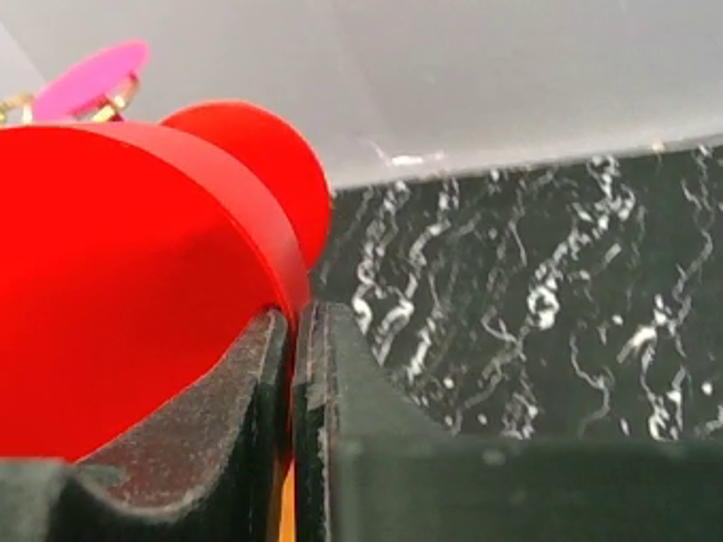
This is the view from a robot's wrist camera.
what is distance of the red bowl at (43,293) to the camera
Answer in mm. 132 mm.
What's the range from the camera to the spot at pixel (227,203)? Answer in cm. 12.9 cm.
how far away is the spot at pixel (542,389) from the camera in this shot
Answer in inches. 24.2 in.
